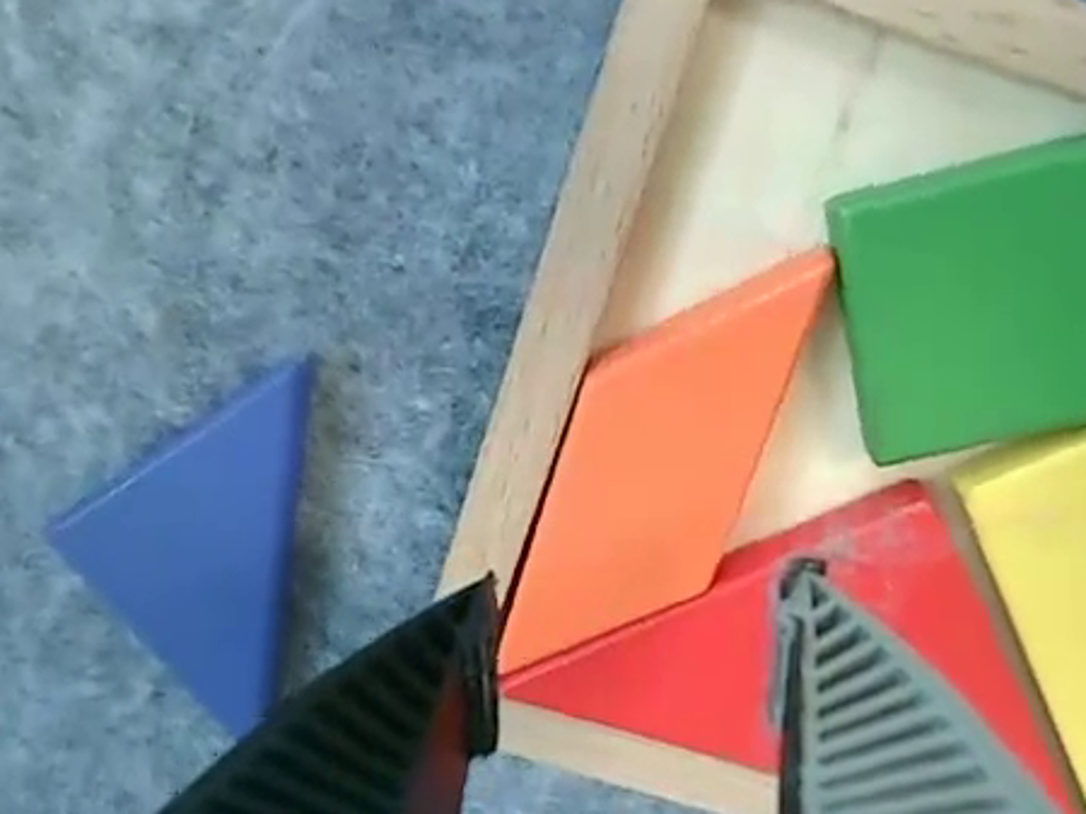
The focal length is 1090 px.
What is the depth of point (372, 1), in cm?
13.5
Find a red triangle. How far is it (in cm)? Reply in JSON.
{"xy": [911, 578], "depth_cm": 14.8}
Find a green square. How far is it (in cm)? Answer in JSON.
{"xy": [997, 291], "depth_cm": 13.3}
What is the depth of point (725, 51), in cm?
13.3
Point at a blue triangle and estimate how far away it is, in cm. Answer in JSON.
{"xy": [206, 532], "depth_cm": 15.2}
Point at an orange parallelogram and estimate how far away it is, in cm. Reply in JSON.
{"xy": [662, 460], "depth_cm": 14.4}
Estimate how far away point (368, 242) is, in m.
0.146
